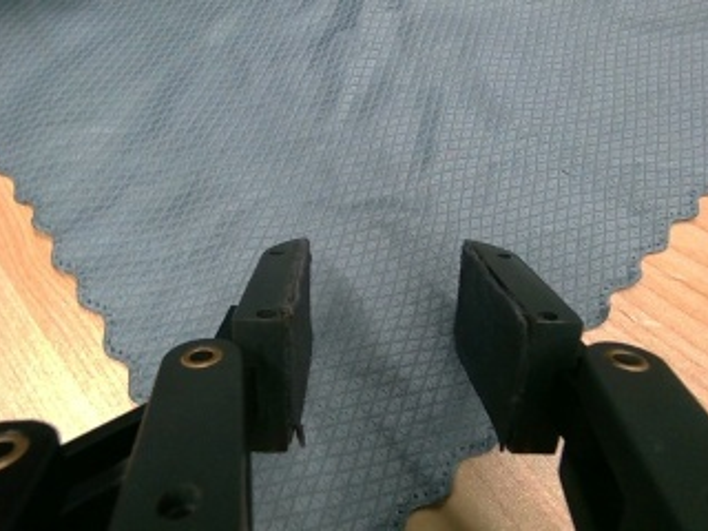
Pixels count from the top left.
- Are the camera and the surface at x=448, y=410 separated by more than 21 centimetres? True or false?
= False
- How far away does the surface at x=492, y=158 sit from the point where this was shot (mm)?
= 133
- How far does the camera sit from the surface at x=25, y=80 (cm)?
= 14.7
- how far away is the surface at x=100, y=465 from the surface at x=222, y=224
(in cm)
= 7.3
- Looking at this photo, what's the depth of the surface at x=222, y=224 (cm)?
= 12.5
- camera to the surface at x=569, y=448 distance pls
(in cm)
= 7.0
